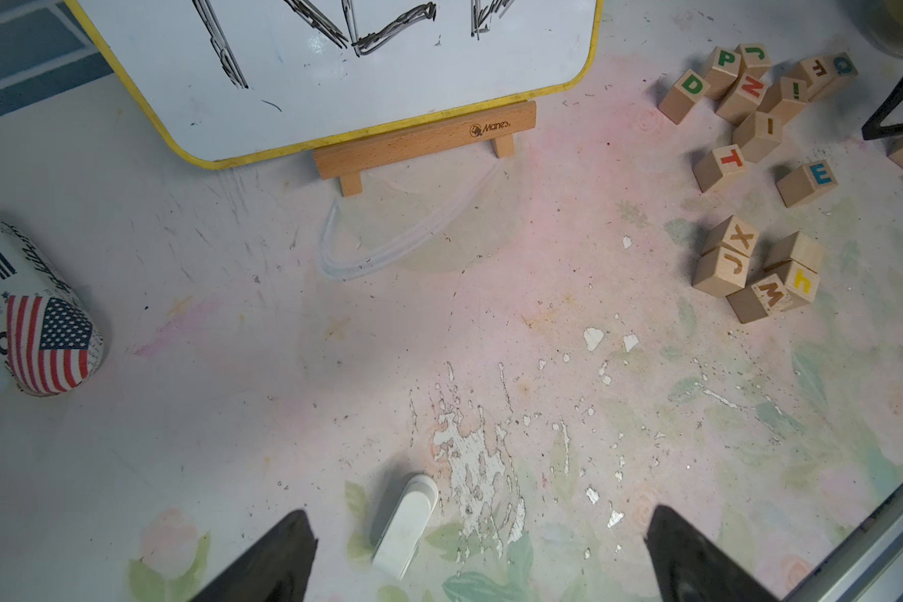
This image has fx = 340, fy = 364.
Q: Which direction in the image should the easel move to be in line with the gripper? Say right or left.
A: right
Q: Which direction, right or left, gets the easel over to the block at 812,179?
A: right
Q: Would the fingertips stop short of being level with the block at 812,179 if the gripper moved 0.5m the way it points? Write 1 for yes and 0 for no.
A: 0
